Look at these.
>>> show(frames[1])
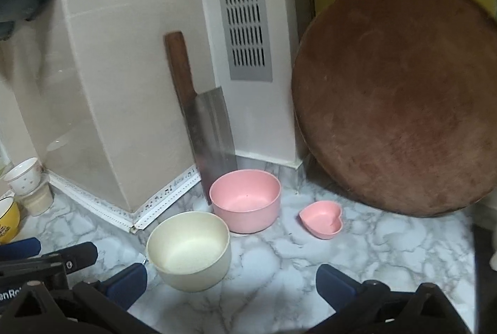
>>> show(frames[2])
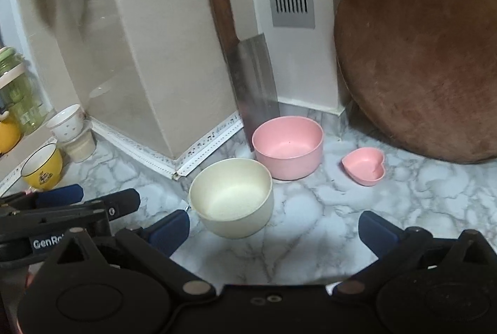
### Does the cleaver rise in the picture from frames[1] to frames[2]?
yes

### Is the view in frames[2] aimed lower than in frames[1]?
yes

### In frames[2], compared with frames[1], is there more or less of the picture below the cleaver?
more

